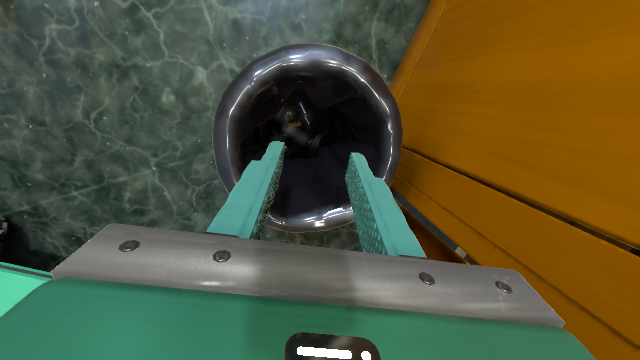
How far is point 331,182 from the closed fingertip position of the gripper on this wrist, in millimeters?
125

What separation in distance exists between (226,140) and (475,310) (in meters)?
0.226

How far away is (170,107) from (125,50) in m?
0.106

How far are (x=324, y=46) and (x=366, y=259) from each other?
207mm

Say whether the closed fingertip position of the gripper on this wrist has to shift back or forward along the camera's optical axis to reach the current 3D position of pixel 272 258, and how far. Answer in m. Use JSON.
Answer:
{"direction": "back", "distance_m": 0.136}

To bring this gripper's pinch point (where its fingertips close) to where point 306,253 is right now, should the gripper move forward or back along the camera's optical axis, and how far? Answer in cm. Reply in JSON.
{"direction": "back", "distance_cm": 13.2}

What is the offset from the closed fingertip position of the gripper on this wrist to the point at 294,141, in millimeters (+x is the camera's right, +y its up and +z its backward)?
(-45, 57, -274)

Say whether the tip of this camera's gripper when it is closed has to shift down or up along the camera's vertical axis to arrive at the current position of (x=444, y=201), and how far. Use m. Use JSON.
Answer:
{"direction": "down", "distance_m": 0.036}

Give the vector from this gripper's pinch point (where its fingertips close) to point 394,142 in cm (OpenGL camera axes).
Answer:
(7.9, 2.3, -5.3)

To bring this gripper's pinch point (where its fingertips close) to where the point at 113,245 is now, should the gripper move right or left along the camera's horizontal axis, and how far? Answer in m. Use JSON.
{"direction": "left", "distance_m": 0.051}

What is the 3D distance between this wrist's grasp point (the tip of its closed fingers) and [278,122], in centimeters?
28.6

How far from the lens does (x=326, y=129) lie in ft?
1.601

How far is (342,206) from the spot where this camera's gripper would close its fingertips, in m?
0.090

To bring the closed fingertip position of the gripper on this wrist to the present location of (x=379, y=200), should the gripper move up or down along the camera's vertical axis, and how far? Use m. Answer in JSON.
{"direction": "down", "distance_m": 0.026}

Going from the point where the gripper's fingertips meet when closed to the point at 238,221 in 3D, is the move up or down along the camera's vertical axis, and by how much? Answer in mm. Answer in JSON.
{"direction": "down", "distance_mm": 32}

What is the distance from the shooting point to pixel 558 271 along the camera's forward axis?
0.473ft

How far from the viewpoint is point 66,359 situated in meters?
0.043

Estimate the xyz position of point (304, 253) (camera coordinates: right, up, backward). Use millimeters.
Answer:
(-5, -22, -76)

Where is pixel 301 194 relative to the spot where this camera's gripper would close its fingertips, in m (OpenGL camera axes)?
(-0.019, -0.033, -0.100)

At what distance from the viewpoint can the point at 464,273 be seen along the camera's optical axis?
7.9cm
